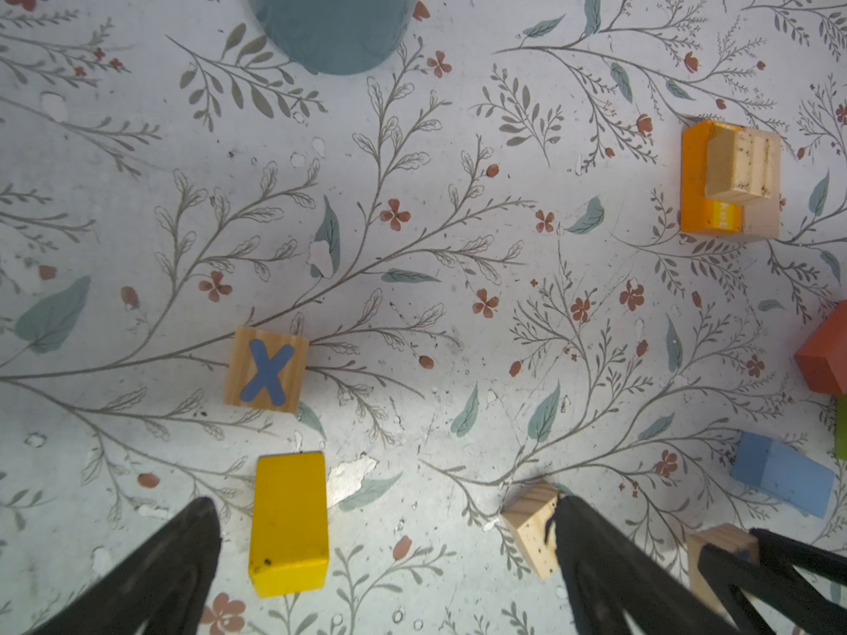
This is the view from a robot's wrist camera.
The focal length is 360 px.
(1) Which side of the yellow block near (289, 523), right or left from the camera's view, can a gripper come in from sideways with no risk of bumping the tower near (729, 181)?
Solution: Left.
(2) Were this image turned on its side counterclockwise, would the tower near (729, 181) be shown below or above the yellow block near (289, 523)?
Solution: Above.
